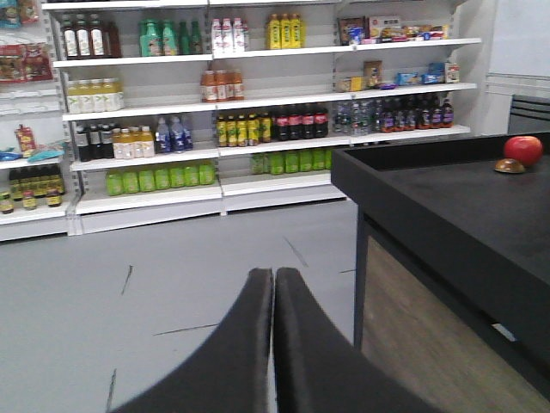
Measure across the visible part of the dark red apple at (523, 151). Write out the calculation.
Physical size ≈ 7.5 cm
Edges: (523, 136), (523, 163)
Size in the image = 163 − 136 = 27 px
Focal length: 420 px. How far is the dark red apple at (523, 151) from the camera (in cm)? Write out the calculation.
Distance from the camera = focal length × physical size ÷ size in the image = 420 × 7.5 ÷ 27 = 116.7 cm
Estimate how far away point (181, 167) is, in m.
2.817
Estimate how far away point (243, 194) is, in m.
2.752
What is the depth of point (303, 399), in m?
0.061
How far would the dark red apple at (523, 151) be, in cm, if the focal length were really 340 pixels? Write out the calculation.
Distance from the camera = focal length × physical size ÷ size in the image = 340 × 7.5 ÷ 27 = 94.4 cm
